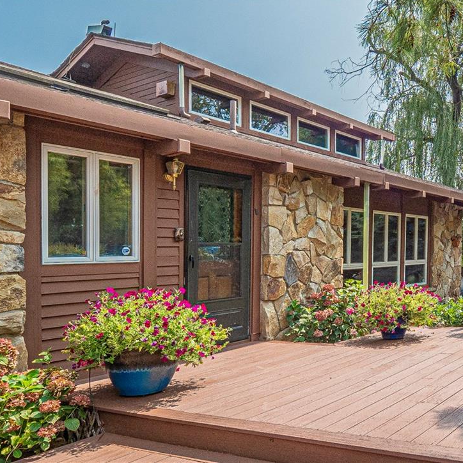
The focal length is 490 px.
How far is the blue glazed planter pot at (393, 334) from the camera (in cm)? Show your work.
Edges: (381, 334), (406, 331)
Physical size ≈ 30.2 cm
Size in pixels = √((406 − 381)² + (334 − 331)²) = 25 px
Depth = focal length × physical size ÷ size in pixels = 490 × 30.2 ÷ 25 = 591.9 cm
